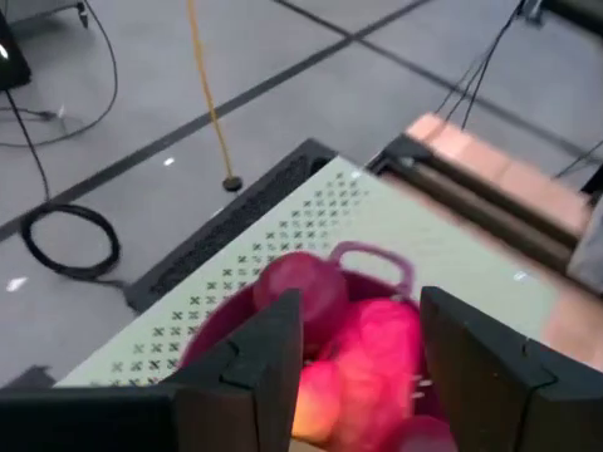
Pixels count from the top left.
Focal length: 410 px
**Question:** From the camera, how far is the surface at (467, 33)?
**Answer:** 2.59 meters

**Question:** How far away does the surface at (137, 136) sit from the point where this was shot?
**Answer:** 1.81 meters

**Question:** Report the depth value at the surface at (117, 68).
**Answer:** 2.10 meters

**Question:** Which is closer to the camera if you compare the surface at (390, 21) and the surface at (138, 57)?
**Answer:** the surface at (138, 57)

**Question:** Calculate the distance from the surface at (390, 21) to the surface at (131, 195).
**Answer:** 1.99 meters

**Question:** Could you figure out which of the surface at (131, 195) and the surface at (299, 26) is farther away?
**Answer:** the surface at (299, 26)

